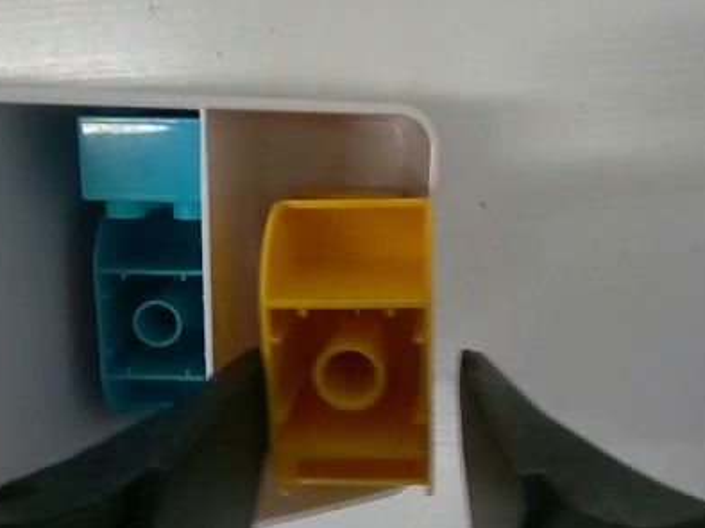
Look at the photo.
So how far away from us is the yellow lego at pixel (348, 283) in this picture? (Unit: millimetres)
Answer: It's roughly 134 millimeters from the lens.
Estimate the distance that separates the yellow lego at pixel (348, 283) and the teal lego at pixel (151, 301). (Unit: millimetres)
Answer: They're about 80 millimeters apart.
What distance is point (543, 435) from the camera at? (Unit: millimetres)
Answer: Close to 95 millimeters.
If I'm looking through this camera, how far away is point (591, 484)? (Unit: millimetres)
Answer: 77 millimeters from the camera.
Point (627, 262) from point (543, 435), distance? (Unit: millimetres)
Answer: They're about 158 millimeters apart.
